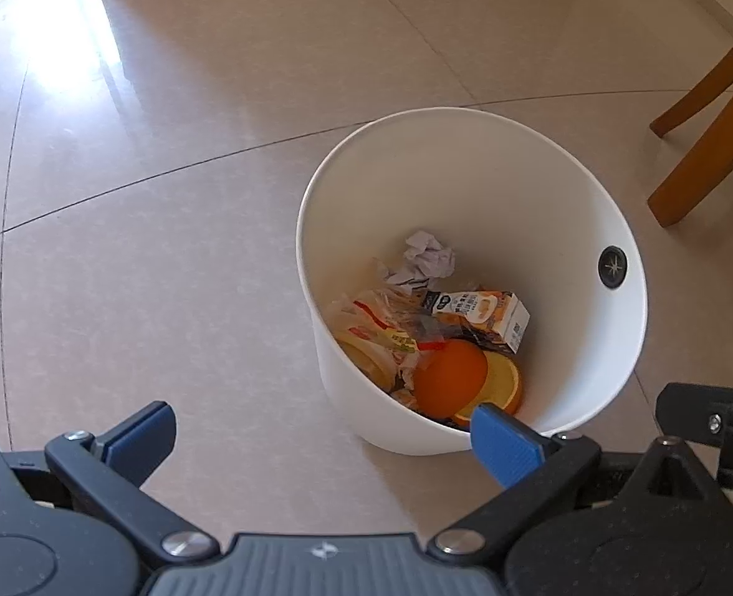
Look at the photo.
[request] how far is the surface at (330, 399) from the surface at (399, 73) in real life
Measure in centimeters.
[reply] ~57.0 centimeters.
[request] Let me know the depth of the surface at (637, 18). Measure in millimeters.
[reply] ~1035 millimeters.
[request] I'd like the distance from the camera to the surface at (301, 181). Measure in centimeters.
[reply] ~62.5 centimeters.
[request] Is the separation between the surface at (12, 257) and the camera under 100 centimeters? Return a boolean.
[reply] True
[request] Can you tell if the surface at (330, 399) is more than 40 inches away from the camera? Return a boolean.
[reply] False
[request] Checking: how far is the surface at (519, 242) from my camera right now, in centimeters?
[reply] ~42.6 centimeters.
